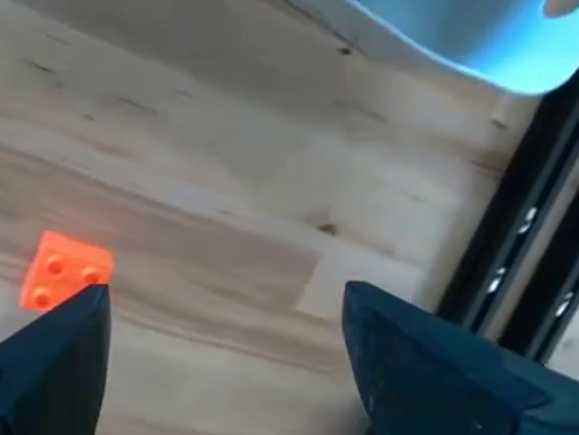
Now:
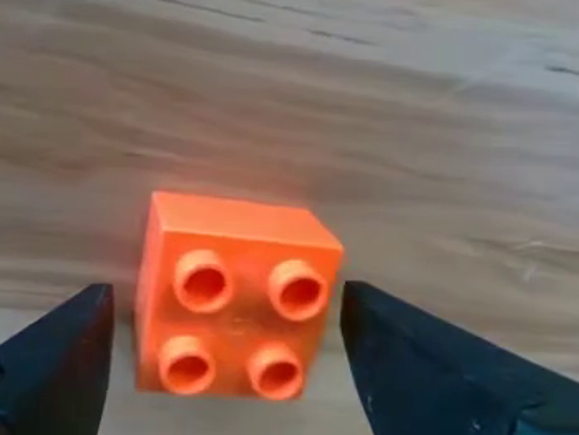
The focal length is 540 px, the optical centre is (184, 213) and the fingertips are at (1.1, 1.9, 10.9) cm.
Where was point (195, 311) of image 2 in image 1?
[49, 277]
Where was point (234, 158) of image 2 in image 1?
[81, 223]
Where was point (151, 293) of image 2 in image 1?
[34, 269]
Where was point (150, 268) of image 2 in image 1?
[36, 260]
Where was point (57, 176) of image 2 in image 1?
[9, 219]
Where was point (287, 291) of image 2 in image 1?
[86, 276]
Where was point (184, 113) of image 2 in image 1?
[65, 202]
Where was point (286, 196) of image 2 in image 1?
[99, 243]
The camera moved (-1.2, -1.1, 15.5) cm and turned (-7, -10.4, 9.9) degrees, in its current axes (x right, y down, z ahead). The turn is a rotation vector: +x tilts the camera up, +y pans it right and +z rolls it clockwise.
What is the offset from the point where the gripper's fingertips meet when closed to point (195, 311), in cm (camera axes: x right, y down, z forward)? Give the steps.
In image 1: (49, 277)
Lens distortion: small
Without the rotation = (49, 277) rotated by (7, 10.4, -9.9) degrees = (157, 223)
Shift in y = 223 - 311 = -88 px
Pixels from centre = 223 - 213 = 10 px
Depth = (focal length * move down - pixels from centre * move ahead) / shift = (540 * (-1.1) - 10 * 15.5) / (-88) = (-594 - 155) / (-88) = -749 / (-88) = 8.5 cm
Right of the camera = (x - centre x) * depth / focal length = (195 - 184) * 8.5 / 540 = 0.2 cm
Down from the camera = (y - centre y) * depth / focal length = (311 - 213) * 8.5 / 540 = 1.5 cm
From the fingertips = (right, down, depth) - fingertips = (0.2, 1.5, 8.5) - (1.1, 1.9, 10.9) = (-0.9, -0.4, -2.4) cm
Between the fingers? maybe
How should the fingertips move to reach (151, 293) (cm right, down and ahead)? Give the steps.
In image 1: (34, 269)
Lens distortion: small
Without the rotation = (34, 269) rotated by (7, 10.4, -9.9) degrees = (142, 218)
Shift in y = 218 - 293 = -75 px
Pixels from centre = 218 - 213 = 5 px
Depth = (focal length * move down - pixels from centre * move ahead) / shift = (540 * (-1.1) - 5 * 15.5) / (-75) = (-594 - 77.5) / (-75) = -671.5 / (-75) = 9.0 cm
Right of the camera = (x - centre x) * depth / focal length = (151 - 184) * 9.0 / 540 = -0.6 cm
Down from the camera = (y - centre y) * depth / focal length = (293 - 213) * 9.0 / 540 = 1.3 cm
From the fingertips = (right, down, depth) - fingertips = (-0.6, 1.3, 9.0) - (1.1, 1.9, 10.9) = (-1.7, -0.6, -1.9) cm
Between the fingers? maybe
